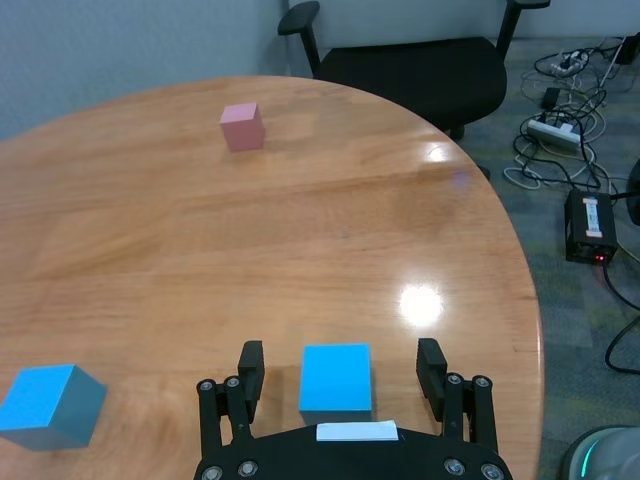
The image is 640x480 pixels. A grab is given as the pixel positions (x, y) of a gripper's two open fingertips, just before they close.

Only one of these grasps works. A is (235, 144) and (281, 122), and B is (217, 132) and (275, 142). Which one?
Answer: B

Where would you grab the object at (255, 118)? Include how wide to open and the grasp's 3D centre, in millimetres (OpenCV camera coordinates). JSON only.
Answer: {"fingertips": [[220, 139], [274, 131]], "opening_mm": 51, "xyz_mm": [-63, -100, 360]}

